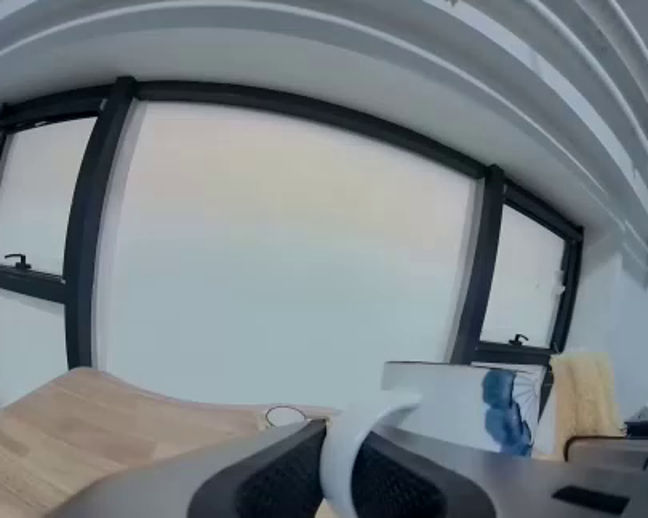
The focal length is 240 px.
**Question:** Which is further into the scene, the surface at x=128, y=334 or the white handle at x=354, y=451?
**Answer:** The surface at x=128, y=334.

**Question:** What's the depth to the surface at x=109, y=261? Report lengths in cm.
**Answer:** Approximately 78.4 cm.

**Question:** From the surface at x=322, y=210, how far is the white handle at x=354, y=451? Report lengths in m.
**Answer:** 0.884 m or so.

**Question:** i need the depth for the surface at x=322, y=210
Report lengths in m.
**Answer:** Roughly 0.920 m from the viewpoint.

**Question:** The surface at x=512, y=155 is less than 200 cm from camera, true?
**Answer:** Yes.

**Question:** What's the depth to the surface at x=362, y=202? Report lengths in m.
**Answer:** Somewhere near 0.947 m.

